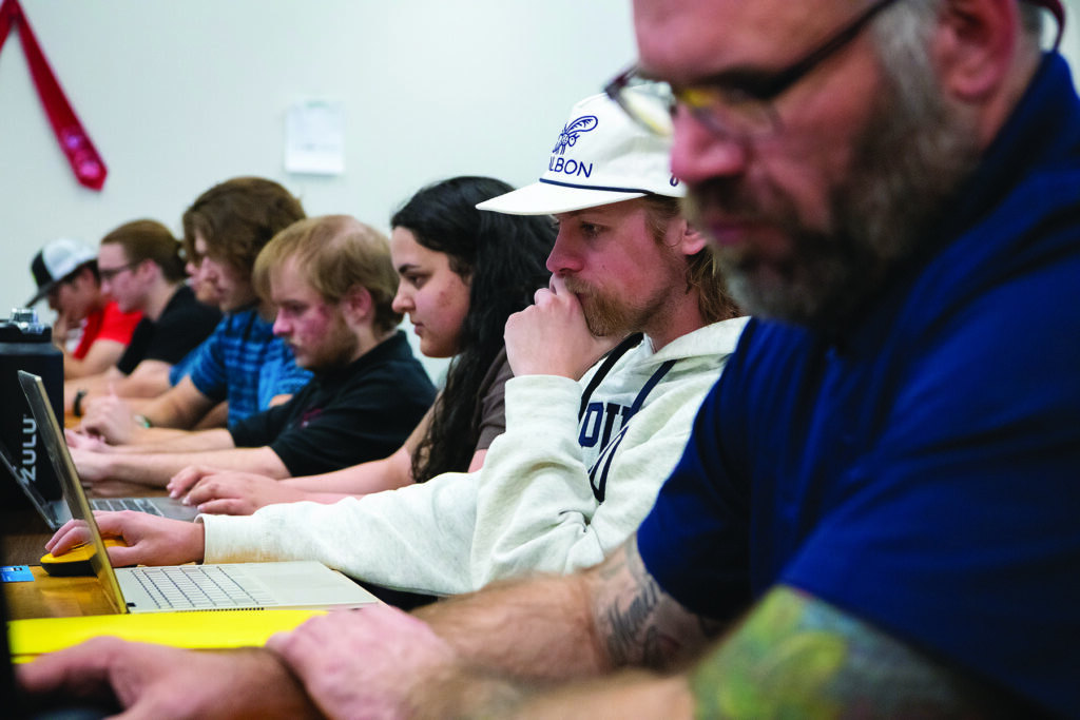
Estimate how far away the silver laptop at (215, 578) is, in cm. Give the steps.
Endpoints: (18, 372), (371, 603)
Physical size: about 43.4 cm
Apparent size = sqrt((371 - 18)^2 + (603 - 372)^2) = 422 px
Focal length: about 1040 px
Depth = focal length * physical size / apparent size = 1040 * 43.4 / 422 = 107.0 cm
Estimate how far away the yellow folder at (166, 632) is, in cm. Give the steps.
Endpoints: (9, 632), (322, 612)
Physical size: about 25.4 cm
Apparent size = sqrt((322 - 9)^2 + (632 - 612)^2) = 314 px
Depth = focal length * physical size / apparent size = 1040 * 25.4 / 314 = 84.1 cm
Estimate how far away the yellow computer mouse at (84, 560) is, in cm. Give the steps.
Endpoints: (42, 567), (125, 543)
Physical size: about 9.7 cm
Apparent size = sqrt((125 - 42)^2 + (567 - 543)^2) = 86 px
Depth = focal length * physical size / apparent size = 1040 * 9.7 / 86 = 117.3 cm
